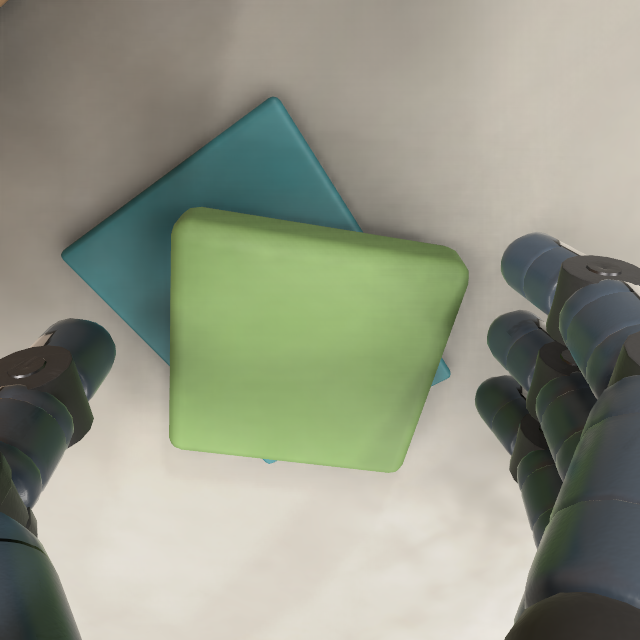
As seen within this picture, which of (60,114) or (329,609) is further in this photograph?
(329,609)

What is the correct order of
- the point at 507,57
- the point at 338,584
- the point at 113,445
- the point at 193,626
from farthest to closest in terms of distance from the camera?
1. the point at 193,626
2. the point at 338,584
3. the point at 113,445
4. the point at 507,57

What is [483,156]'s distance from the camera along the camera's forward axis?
14.6cm

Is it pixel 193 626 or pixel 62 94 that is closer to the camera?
pixel 62 94

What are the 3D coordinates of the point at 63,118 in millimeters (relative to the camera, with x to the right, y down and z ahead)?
(-76, -60, 139)

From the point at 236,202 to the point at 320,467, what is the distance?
0.13 meters

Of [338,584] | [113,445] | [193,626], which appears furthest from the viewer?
[193,626]

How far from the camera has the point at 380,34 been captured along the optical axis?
12.9 centimetres

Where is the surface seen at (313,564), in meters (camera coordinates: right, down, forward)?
(-0.004, 0.131, 0.252)

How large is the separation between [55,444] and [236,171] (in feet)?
0.29

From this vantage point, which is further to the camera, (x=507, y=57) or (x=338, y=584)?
(x=338, y=584)

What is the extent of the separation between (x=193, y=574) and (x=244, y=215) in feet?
0.69

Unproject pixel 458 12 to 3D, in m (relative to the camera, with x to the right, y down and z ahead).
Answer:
(0.038, -0.083, 0.127)

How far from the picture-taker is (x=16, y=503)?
0.09 meters

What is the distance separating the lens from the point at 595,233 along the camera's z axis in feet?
0.52

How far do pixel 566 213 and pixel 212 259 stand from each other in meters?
0.12

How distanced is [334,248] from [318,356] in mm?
36

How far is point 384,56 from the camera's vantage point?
13.2 centimetres

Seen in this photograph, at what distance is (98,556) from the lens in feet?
0.81

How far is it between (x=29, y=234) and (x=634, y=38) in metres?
0.19

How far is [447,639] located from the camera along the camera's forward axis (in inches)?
11.51

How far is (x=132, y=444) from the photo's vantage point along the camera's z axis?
206 mm

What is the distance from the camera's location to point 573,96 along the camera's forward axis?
0.14 meters
